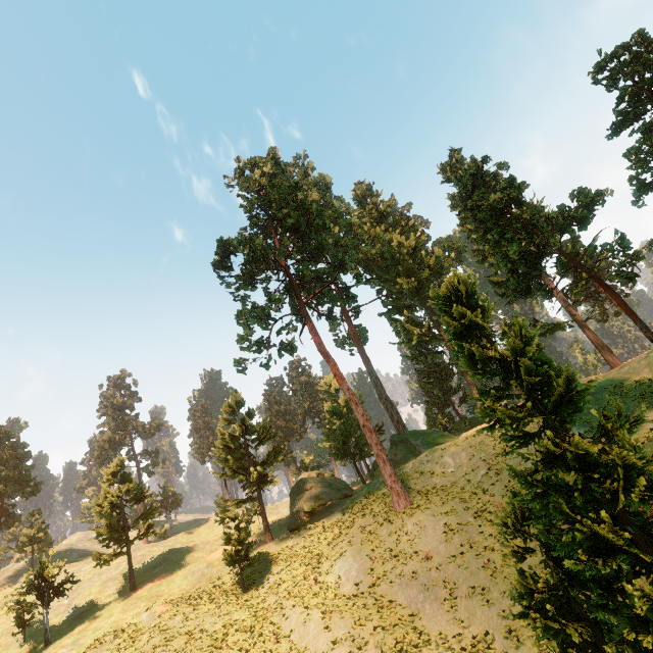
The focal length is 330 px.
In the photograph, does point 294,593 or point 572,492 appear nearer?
point 572,492

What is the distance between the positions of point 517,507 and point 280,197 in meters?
38.0

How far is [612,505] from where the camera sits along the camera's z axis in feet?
29.5

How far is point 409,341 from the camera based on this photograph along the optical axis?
163ft

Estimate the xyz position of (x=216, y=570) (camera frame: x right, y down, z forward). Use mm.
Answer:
(-10834, 24137, 32250)

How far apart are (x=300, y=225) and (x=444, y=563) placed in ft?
119

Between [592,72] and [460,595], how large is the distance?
128 feet

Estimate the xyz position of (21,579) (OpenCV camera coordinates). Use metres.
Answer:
(-46.38, 38.45, 49.72)

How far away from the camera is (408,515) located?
26766 millimetres

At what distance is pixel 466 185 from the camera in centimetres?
2950

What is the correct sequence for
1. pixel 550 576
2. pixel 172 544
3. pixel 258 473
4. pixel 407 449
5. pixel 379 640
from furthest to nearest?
1. pixel 172 544
2. pixel 407 449
3. pixel 258 473
4. pixel 379 640
5. pixel 550 576

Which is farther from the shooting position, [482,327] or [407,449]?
[407,449]

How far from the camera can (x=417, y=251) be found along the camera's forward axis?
55406mm

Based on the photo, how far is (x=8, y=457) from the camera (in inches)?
2114

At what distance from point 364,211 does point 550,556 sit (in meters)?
60.6

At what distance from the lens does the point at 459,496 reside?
90.5 ft

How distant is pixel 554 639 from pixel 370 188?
66.8m

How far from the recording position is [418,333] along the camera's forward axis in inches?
1794

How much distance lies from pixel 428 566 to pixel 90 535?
8015cm

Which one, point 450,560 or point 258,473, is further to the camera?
point 258,473

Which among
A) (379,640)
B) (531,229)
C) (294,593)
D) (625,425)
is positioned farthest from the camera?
(531,229)

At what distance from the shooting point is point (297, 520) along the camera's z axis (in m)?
34.7

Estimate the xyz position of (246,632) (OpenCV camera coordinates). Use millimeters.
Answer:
(-5466, 20854, 22281)
